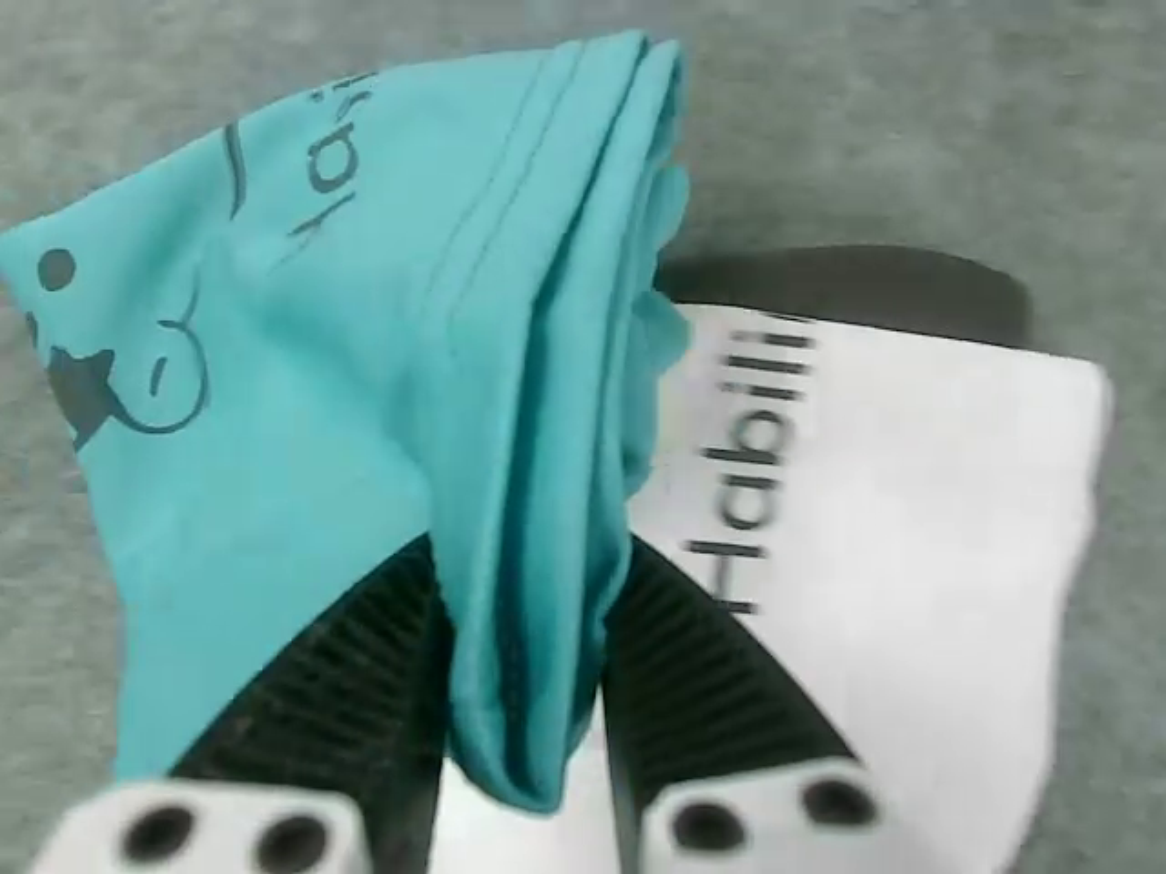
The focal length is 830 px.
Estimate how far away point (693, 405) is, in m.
0.226
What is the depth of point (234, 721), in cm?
8.7
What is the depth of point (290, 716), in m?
0.089
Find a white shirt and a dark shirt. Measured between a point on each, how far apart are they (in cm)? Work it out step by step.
White shirt: at (893, 548), depth ≈ 23.8 cm
Dark shirt: at (857, 294), depth ≈ 23.7 cm
Offset across the image ≈ 7.4 cm
Depth offset = 23.8 − 23.7 = 0.1 cm
Straight-line distance = √(offset across the image² + depth offset²) = √(7.4² + 0.1²) = 7.4 cm
